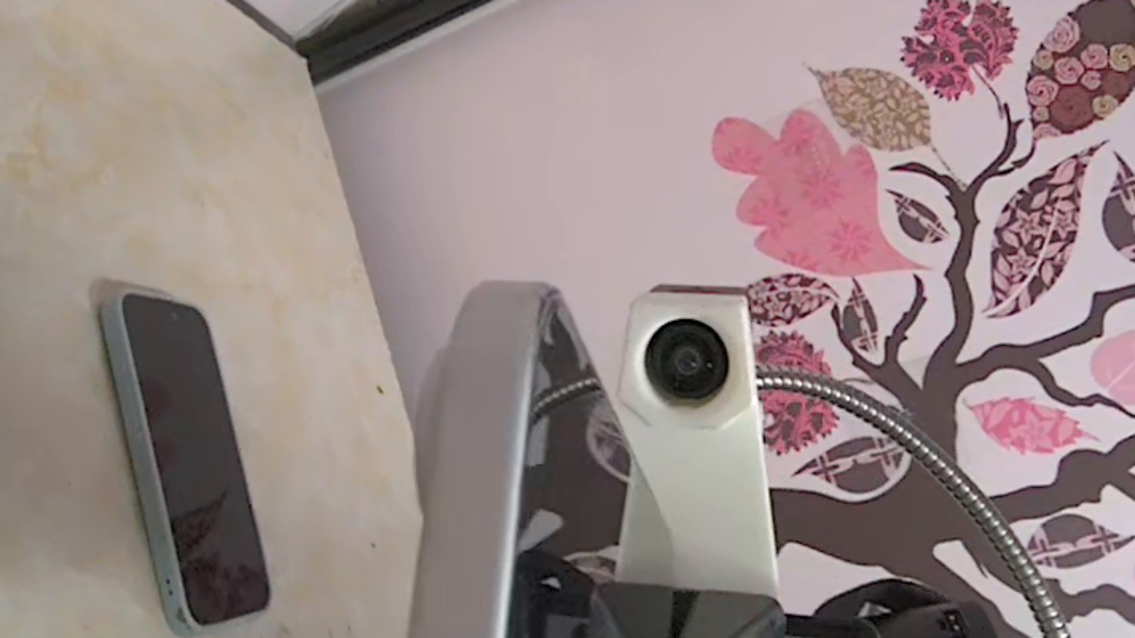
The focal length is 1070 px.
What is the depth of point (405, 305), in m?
0.894
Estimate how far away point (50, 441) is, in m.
0.424
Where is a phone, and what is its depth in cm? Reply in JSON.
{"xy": [166, 382], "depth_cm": 49.8}
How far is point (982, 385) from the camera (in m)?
0.785
